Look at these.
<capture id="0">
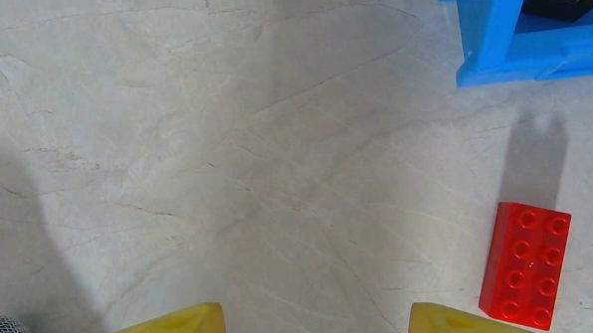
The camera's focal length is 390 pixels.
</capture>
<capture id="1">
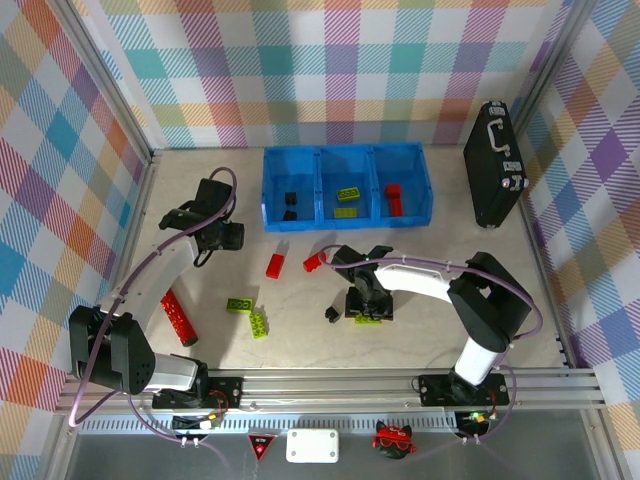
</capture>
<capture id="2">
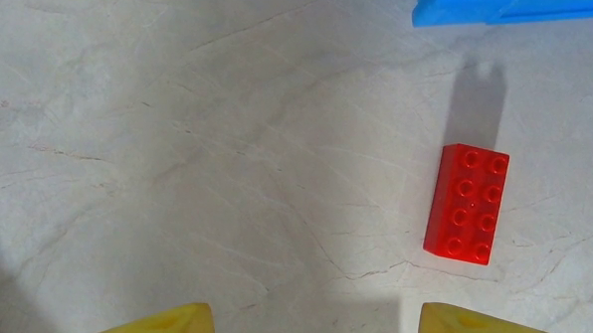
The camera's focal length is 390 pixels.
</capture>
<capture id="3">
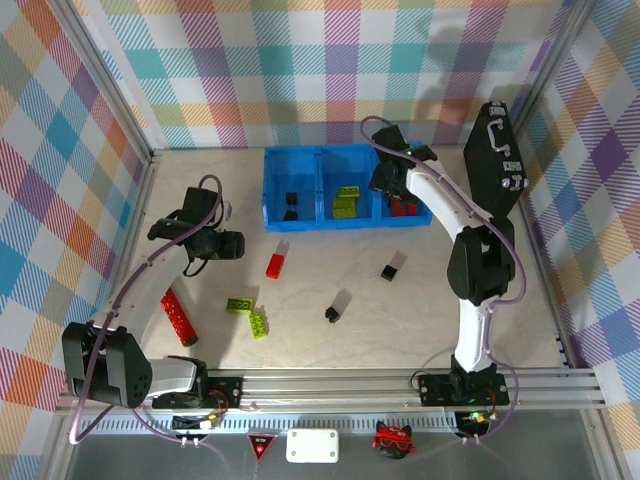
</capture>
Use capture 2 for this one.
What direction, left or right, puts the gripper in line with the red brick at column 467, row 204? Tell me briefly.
Right for the red brick at column 467, row 204.
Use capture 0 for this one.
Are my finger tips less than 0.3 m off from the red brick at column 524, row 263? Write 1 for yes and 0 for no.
1
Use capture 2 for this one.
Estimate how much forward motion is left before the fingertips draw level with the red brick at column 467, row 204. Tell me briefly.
Roughly 0.116 m ahead of the tips.
